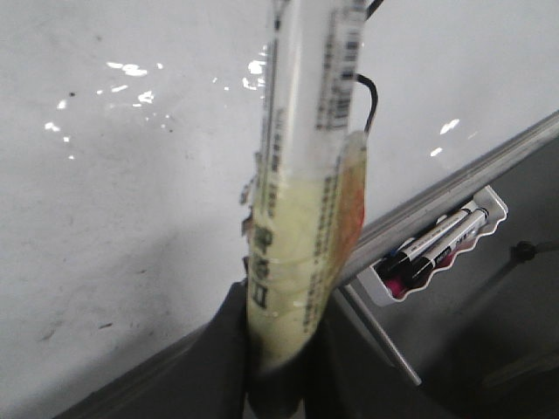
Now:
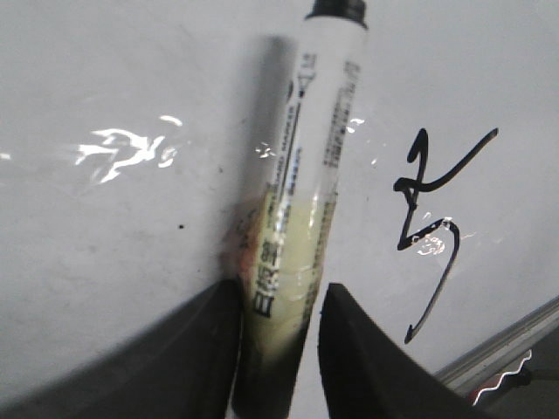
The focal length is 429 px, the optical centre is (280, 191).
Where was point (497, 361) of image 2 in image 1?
[439, 206]
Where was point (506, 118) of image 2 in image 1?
out of view
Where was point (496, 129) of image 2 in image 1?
out of view
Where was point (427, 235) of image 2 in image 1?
hidden
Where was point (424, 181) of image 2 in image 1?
hidden
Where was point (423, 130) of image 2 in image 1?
out of view
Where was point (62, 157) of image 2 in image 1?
out of view
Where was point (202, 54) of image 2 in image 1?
out of view
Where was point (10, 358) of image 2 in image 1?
out of view
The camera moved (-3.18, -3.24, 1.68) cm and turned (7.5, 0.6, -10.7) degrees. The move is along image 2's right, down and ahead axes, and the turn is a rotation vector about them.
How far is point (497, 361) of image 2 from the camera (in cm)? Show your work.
Same point in image 1: (439, 206)
Lens distortion: small
Corrected for the turn = (439, 206) rotated by (-7.5, -0.6, 10.7) degrees = (426, 292)
Parallax in x = 426 − 497 = -71 px
Pixels from centre = 426 − 280 = 146 px
Depth = (focal length × move right − pixels from centre × move ahead) ÷ parallax = (429 × (-3.18) − 146 × 1.68) ÷ (-71) = (-1364.22 − 245.28) ÷ (-71) = -1609.5 ÷ (-71) = 22.7 cm
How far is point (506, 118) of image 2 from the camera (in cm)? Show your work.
Same point in image 1: out of view, so can't triangulate
Depth by eye ≈ 19.3 cm
